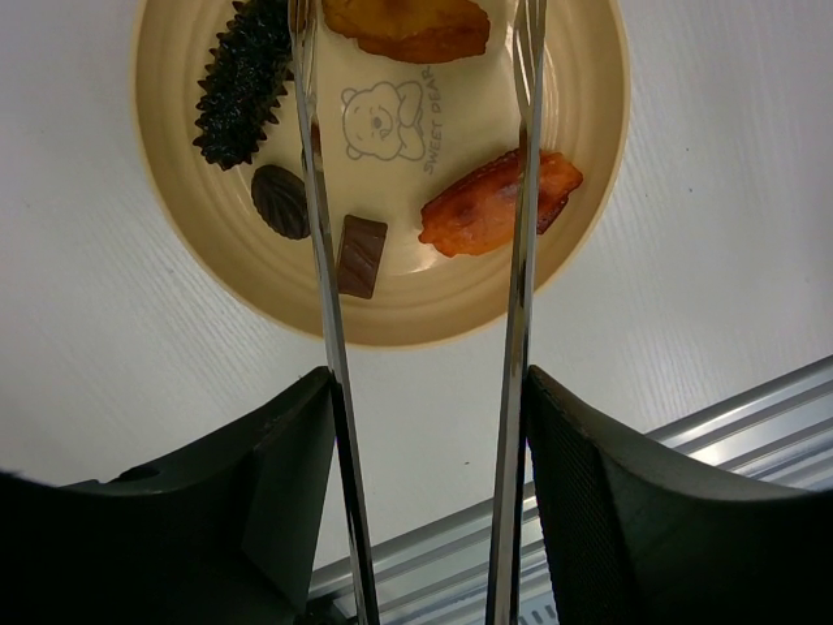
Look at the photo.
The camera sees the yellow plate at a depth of 22cm.
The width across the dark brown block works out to 2cm.
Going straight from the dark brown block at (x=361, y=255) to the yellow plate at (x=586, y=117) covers 12cm.
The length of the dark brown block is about 4cm.
